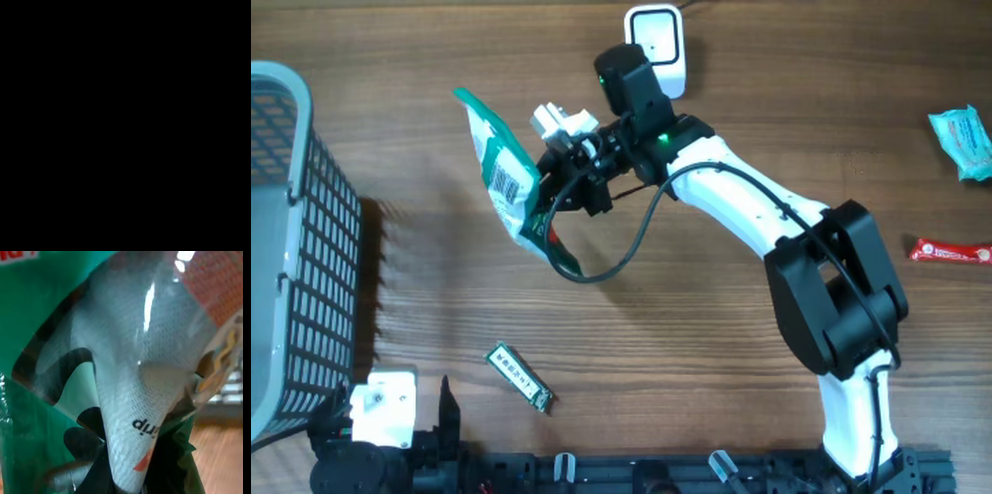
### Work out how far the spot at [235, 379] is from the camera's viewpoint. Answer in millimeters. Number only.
316

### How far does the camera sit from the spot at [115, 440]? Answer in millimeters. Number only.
61

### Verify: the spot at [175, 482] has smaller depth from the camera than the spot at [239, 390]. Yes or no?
yes

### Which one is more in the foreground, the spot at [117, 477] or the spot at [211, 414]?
spot at [117, 477]

